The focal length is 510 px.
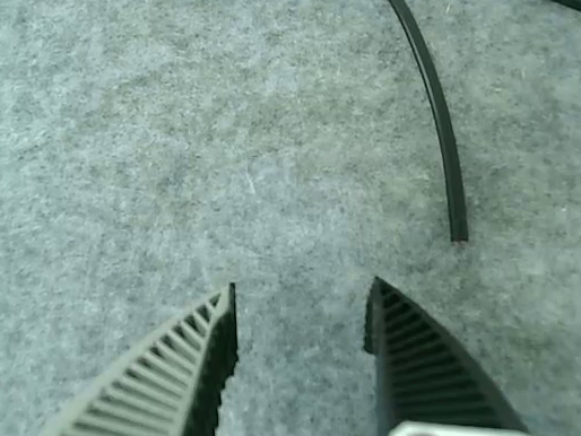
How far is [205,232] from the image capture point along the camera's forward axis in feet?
0.56

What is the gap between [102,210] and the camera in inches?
6.92

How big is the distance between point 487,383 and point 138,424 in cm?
6.0

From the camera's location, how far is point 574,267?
0.527 ft

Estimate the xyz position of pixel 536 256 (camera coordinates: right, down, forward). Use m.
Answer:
(0.078, 0.012, 0.162)

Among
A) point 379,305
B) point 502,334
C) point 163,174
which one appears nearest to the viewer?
point 379,305

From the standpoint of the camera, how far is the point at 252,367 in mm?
157

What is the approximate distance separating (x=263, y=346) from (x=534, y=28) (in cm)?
15.0

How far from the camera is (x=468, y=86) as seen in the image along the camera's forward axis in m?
0.18

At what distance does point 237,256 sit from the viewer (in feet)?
0.55

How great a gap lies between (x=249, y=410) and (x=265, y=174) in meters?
0.08

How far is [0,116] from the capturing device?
0.19 metres

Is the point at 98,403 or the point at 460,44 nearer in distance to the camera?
the point at 98,403

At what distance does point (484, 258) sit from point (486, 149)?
1.51 inches

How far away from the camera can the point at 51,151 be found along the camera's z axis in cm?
18.5

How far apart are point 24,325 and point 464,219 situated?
146 mm

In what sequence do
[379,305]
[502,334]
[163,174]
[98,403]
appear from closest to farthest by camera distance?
[98,403] → [379,305] → [502,334] → [163,174]

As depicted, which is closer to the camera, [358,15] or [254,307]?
[254,307]

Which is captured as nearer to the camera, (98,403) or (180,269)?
(98,403)

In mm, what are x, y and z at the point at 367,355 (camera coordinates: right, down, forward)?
(23, 42, 156)

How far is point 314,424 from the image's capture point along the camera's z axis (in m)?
0.15

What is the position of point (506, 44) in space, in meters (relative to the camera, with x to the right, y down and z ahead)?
(0.079, -0.064, 0.187)

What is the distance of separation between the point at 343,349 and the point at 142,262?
7.1cm
